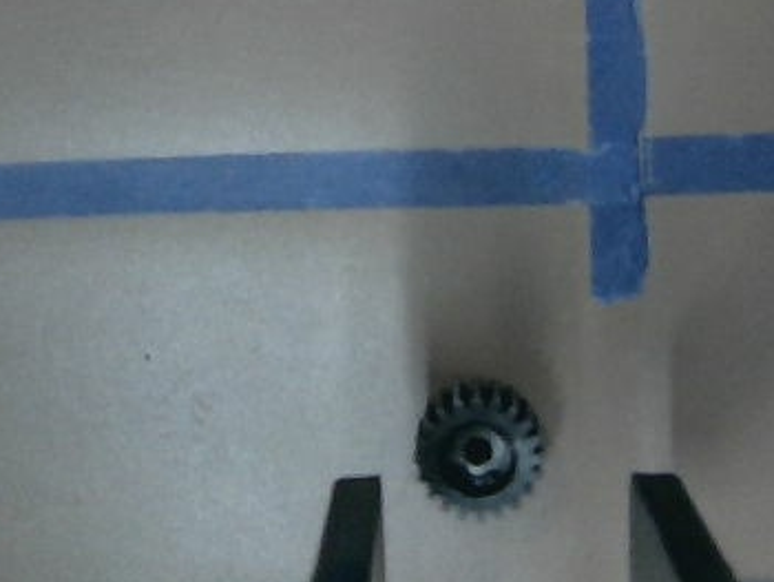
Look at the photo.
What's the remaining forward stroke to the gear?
1.6 cm

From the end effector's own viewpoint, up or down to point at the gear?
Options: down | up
up

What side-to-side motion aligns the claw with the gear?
0.3 cm left

